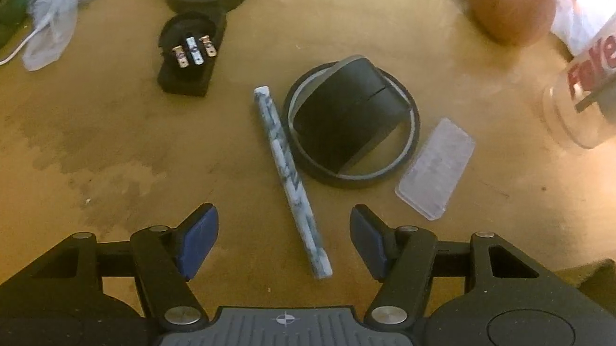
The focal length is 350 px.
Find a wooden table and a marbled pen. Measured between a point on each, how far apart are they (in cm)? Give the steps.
Wooden table: pixel (53, 148), depth ≈ 20.7 cm
Marbled pen: pixel (290, 181), depth ≈ 19.2 cm
Offset across the image ≈ 16.7 cm
Depth offset = 20.7 - 19.2 = 1.5 cm
Straight-line distance = √(offset across the image² + depth offset²) = √(16.7² + 1.5²) = 16.8 cm
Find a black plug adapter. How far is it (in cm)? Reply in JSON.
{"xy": [189, 59], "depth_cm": 19.8}
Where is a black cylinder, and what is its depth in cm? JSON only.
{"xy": [347, 113], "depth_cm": 16.8}
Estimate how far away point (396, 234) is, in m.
0.100
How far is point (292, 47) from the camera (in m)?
0.247
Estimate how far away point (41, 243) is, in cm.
18.1
